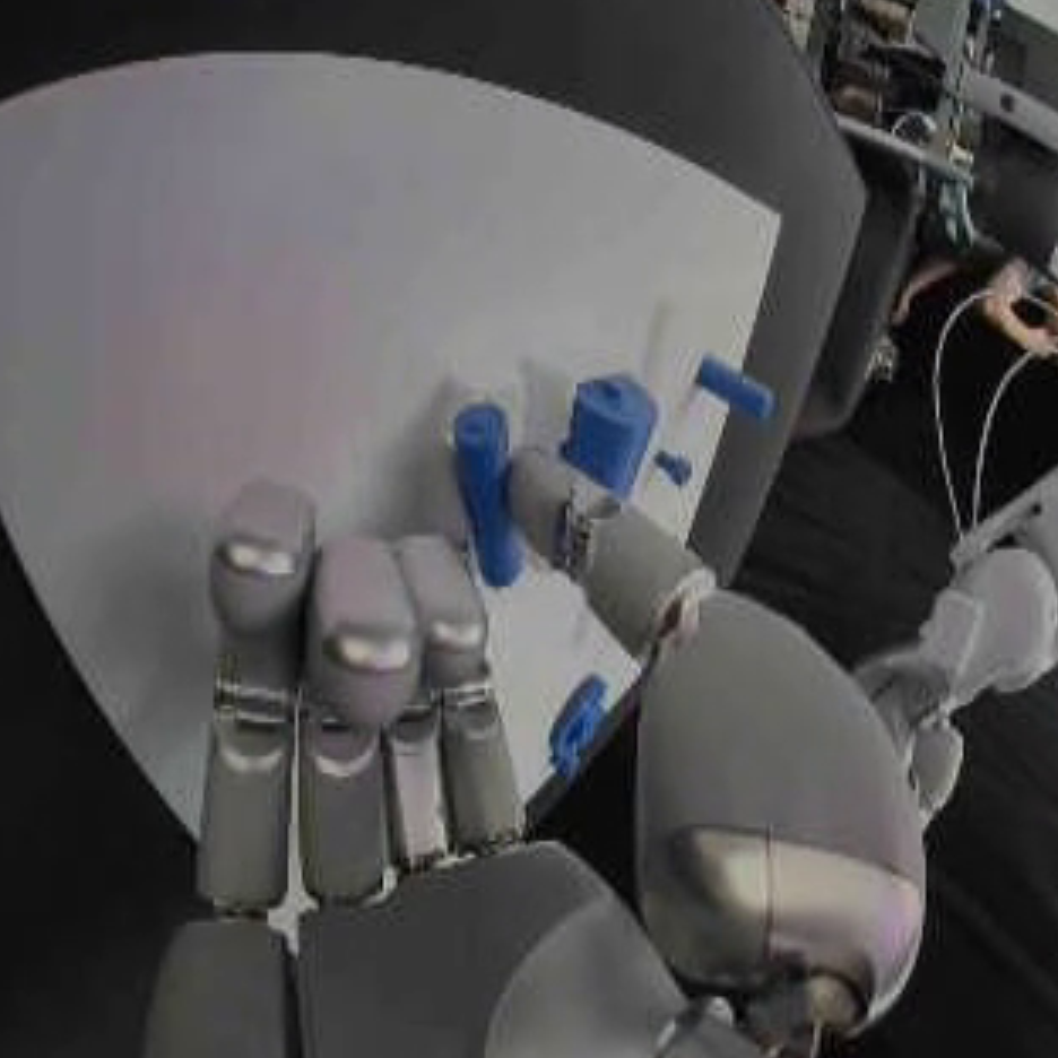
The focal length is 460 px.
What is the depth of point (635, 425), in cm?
13.9
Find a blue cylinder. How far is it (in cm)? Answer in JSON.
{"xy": [479, 432], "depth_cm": 12.2}
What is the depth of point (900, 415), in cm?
200.4
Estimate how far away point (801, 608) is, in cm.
138.9
